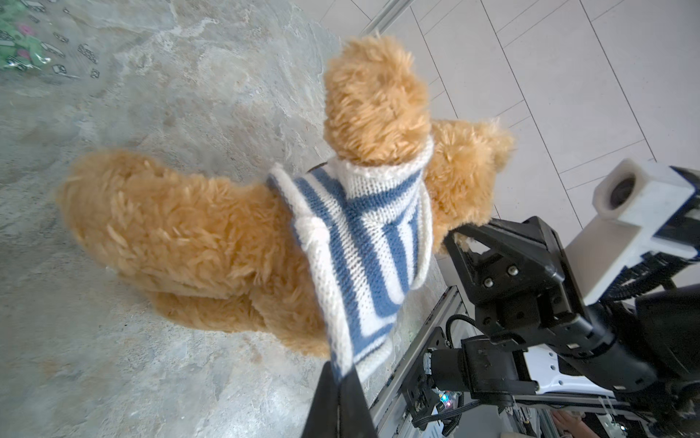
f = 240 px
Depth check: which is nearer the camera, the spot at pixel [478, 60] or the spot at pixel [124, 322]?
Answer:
spot at pixel [124, 322]
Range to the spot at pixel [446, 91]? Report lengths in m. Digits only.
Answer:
0.648
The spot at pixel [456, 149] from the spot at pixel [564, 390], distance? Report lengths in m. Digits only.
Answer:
0.386
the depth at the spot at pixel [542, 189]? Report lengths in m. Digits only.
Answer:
0.572
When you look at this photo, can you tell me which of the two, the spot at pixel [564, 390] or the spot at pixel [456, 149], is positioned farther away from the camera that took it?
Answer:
spot at pixel [564, 390]
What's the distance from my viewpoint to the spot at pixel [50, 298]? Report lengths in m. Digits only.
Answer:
0.159
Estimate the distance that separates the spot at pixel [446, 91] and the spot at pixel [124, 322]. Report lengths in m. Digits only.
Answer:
0.765
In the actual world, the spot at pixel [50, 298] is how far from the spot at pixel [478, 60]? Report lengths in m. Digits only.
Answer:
0.814
